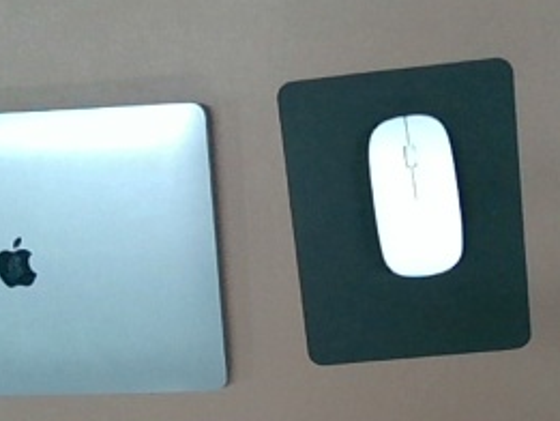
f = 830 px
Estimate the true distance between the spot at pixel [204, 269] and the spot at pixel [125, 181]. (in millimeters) Roughly 85mm.
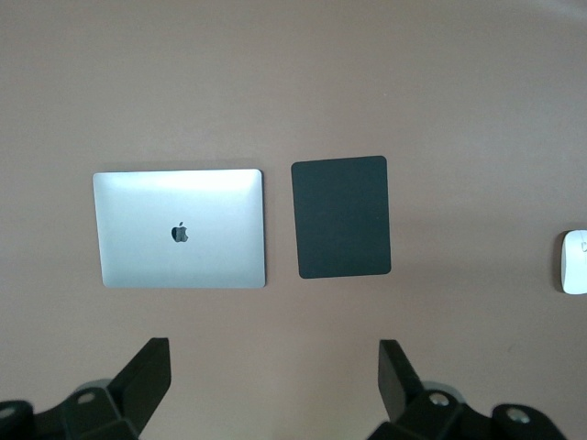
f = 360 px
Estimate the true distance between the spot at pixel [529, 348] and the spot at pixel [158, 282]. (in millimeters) Roughly 691mm.
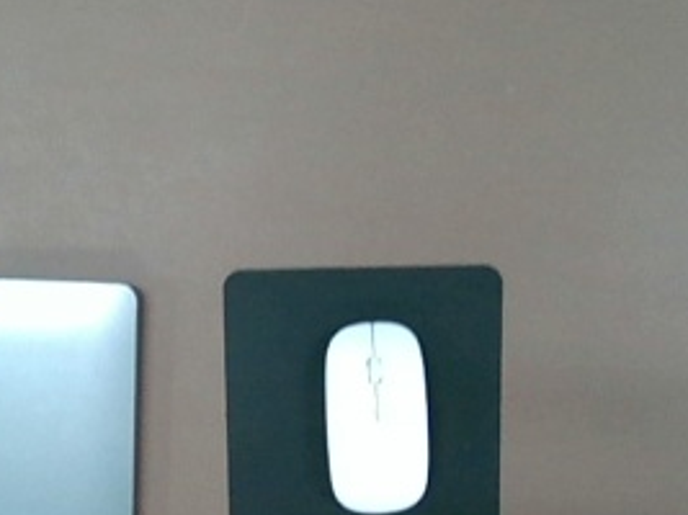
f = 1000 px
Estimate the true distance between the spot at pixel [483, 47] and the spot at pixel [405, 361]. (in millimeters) Roughly 185mm.
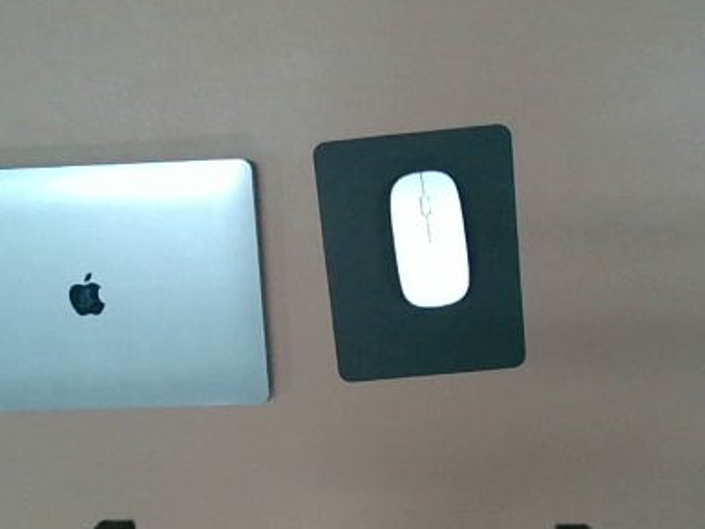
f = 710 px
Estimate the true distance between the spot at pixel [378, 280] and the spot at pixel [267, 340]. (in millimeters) Roughly 111mm.
